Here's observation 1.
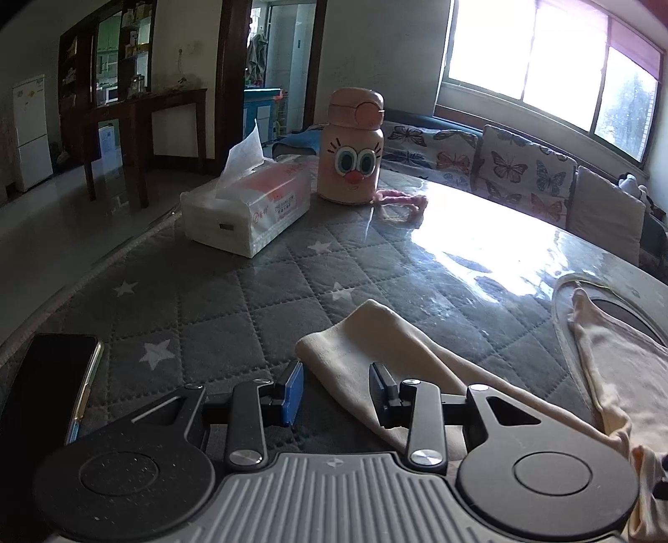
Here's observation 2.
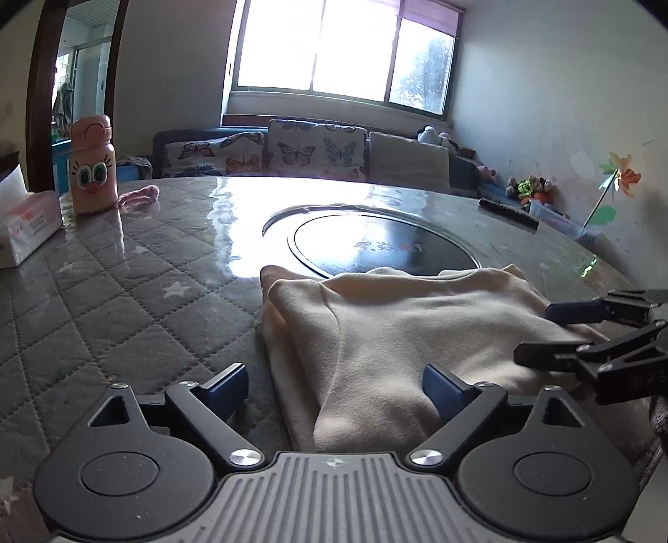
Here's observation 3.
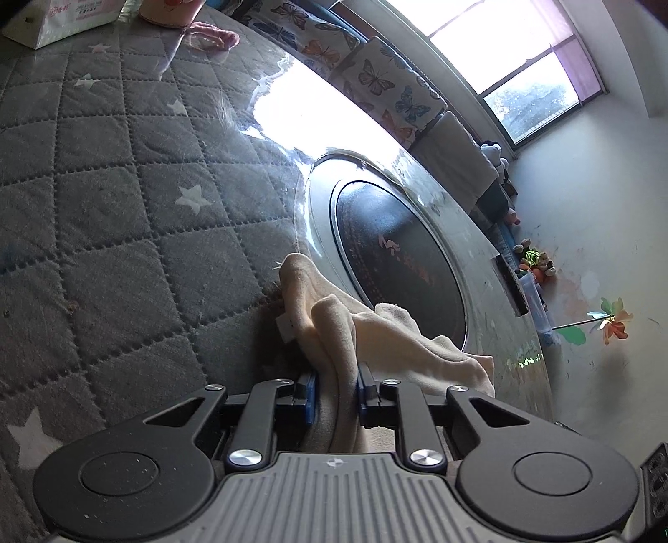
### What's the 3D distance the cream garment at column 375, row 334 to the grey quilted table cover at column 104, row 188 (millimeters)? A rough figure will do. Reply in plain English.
Around 181 mm, point to point.

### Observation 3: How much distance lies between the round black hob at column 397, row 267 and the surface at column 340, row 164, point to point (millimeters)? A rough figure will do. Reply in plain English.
approx 135 mm

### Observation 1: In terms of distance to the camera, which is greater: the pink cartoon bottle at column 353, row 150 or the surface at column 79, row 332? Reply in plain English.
The pink cartoon bottle at column 353, row 150 is the more distant one.

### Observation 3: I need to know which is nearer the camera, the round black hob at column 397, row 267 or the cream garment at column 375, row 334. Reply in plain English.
Pretty sure it's the cream garment.

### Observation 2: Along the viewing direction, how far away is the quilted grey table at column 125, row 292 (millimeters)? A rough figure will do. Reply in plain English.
Estimated at 213 mm.

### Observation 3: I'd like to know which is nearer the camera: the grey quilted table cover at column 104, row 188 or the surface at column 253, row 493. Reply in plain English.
Looks like the surface at column 253, row 493.

